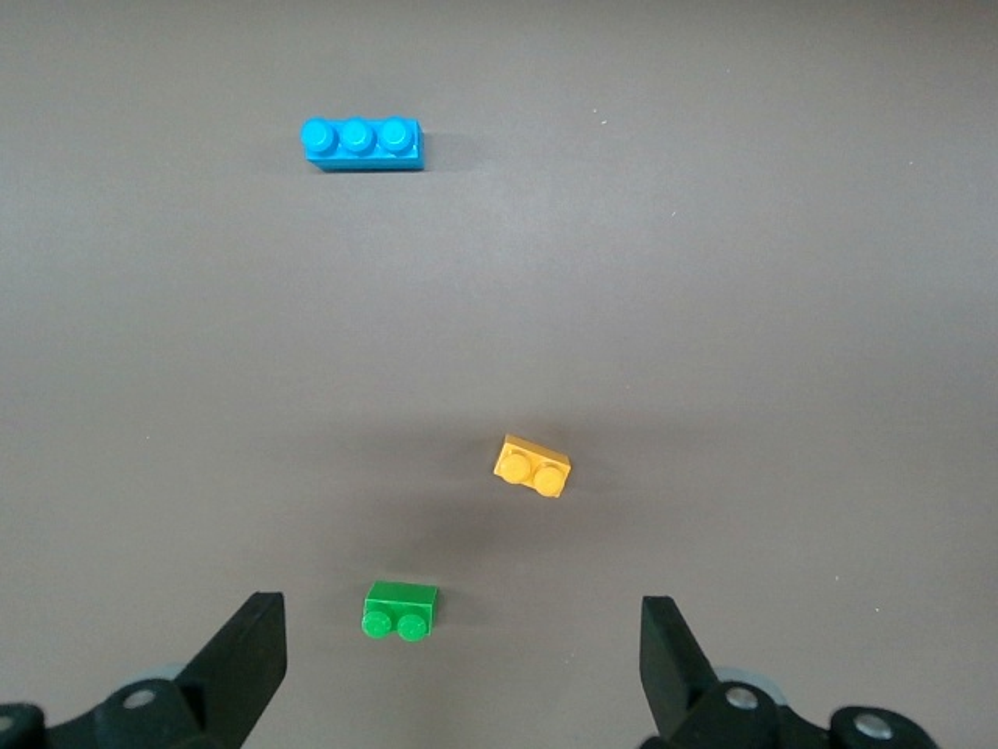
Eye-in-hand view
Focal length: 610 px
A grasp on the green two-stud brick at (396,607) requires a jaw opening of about 2.5 in.
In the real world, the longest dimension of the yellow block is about 2.4 in.
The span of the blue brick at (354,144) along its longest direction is 3.8 in.
